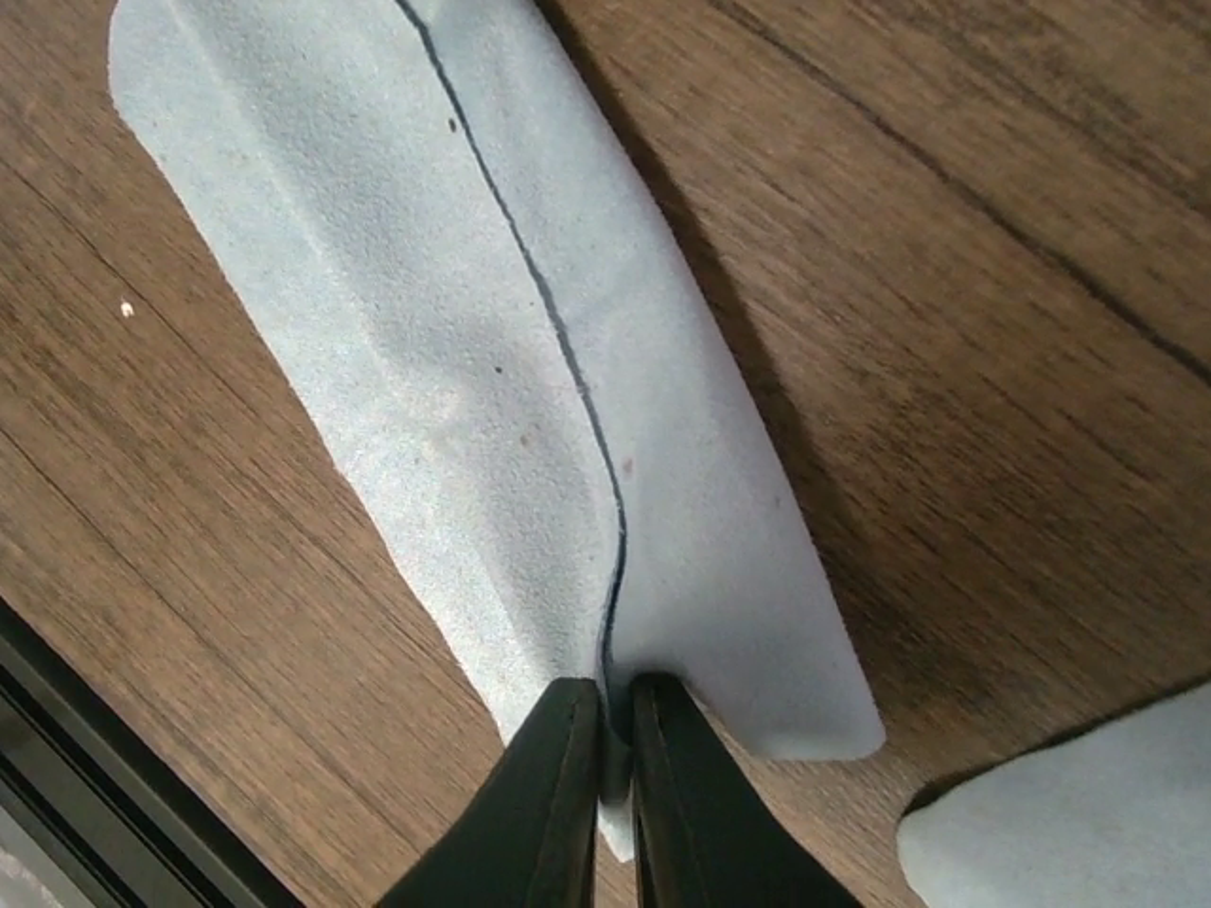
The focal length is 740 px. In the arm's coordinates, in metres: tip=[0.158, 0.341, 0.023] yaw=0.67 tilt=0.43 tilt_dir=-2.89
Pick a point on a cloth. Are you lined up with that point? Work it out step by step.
Cloth: pixel (430, 226)
Going straight down, the gripper lands at: (614, 720)
Offset right in the picture ≈ -0.028 m
Offset up in the picture ≈ 0.062 m
Picture right, in the arm's axes = (cos(yaw), sin(yaw)) = (cos(0.67), sin(0.67)) = (0.784, 0.621)
Picture up, in the arm's axes = (-sin(yaw), cos(yaw)) = (-0.621, 0.784)
Move = offset right × picture right + offset up × picture up = -0.028 × (0.784, 0.621) + 0.062 × (-0.621, 0.784) = (-0.060, 0.031) m
Target = tip + move = (0.158, 0.341) + (-0.060, 0.031) = (0.098, 0.372) m
Distance to move = √((-0.060)² + 0.031²) = 0.068 m
Lined up (within 0.02 m)? 0.068 ≥ 0.02, so no
